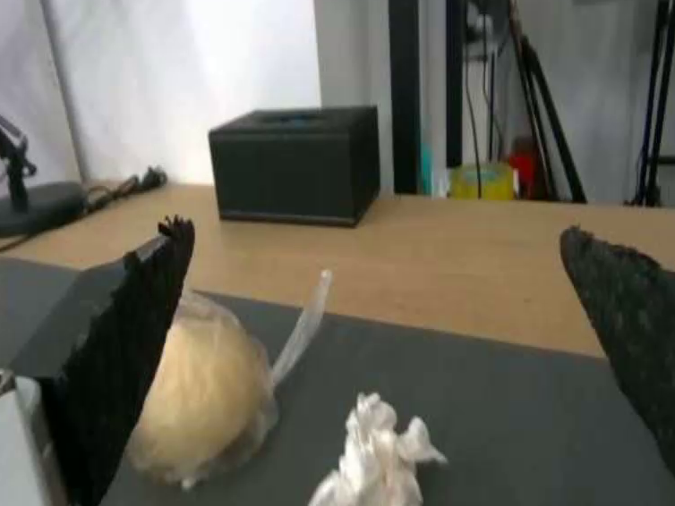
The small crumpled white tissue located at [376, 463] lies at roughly 8.5 in from the camera.
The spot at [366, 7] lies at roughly 28.8 in from the camera.
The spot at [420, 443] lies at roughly 9.2 in from the camera.
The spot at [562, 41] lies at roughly 93.0 in from the camera.
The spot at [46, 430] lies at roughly 2.9 in from the camera.
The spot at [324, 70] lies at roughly 24.8 in from the camera.
